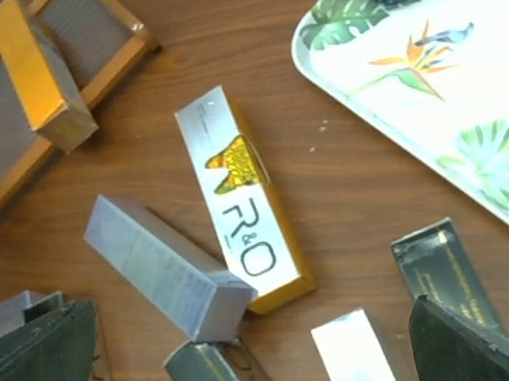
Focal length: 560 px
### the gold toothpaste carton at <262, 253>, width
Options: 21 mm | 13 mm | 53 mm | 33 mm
53 mm

